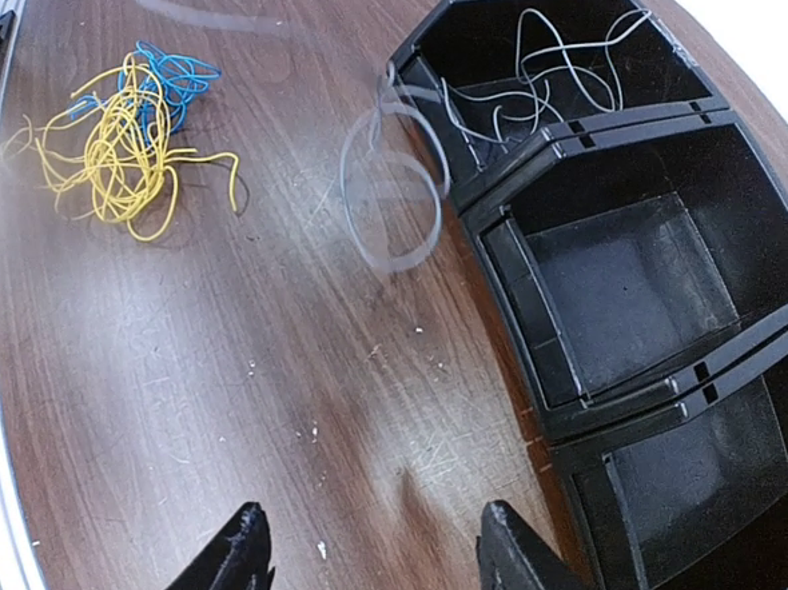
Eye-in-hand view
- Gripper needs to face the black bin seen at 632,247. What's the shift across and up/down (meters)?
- Right: 0.161 m and up: 0.010 m
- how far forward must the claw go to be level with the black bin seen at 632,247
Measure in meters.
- 0.173 m
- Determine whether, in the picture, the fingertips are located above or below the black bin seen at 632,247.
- Below
